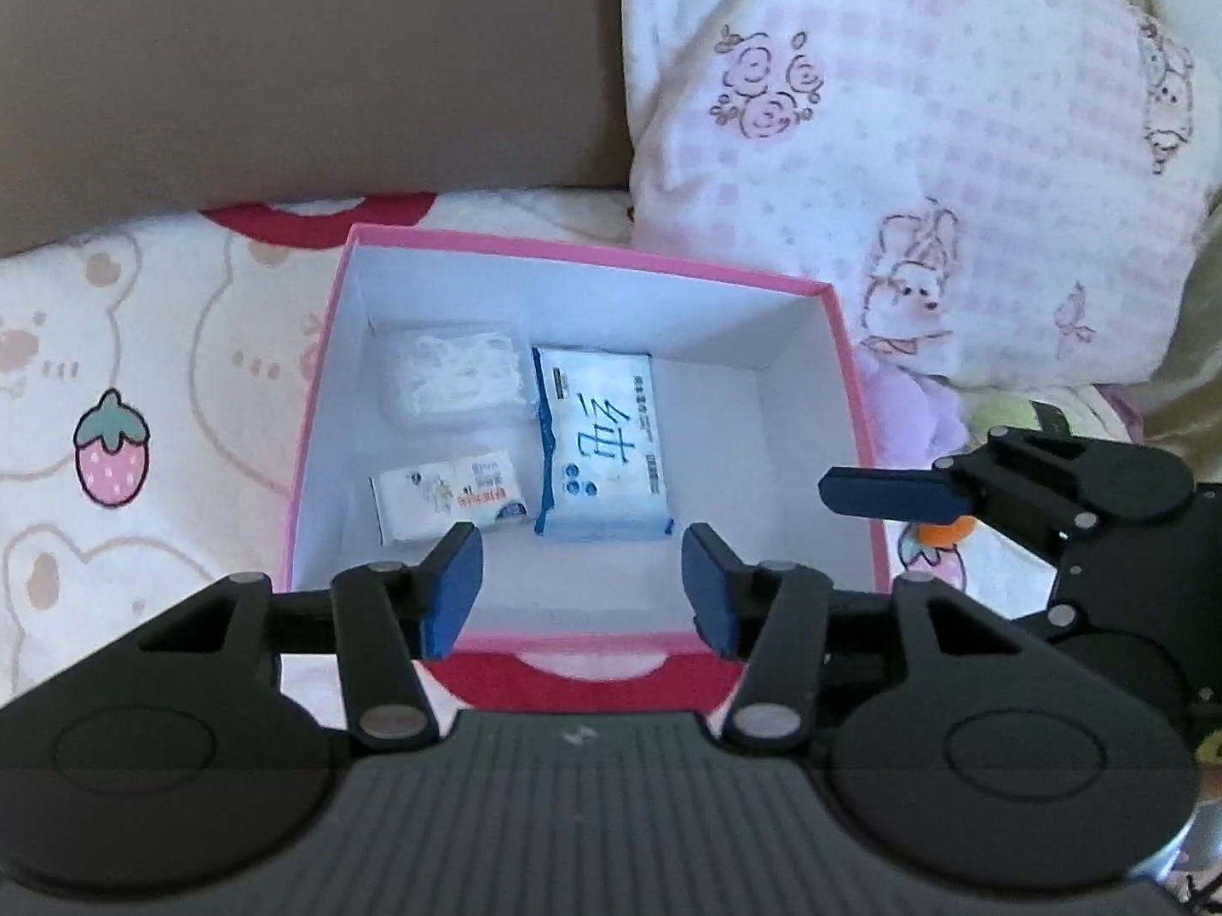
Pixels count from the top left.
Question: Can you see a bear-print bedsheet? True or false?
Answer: true

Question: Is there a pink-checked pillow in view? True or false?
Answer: true

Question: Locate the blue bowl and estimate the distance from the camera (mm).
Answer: I'd need a view that shows the blue bowl, and this one doesn't.

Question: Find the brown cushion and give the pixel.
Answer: column 271, row 60

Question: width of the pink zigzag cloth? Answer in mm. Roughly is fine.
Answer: This image doesn't seem to have a pink zigzag cloth in it.

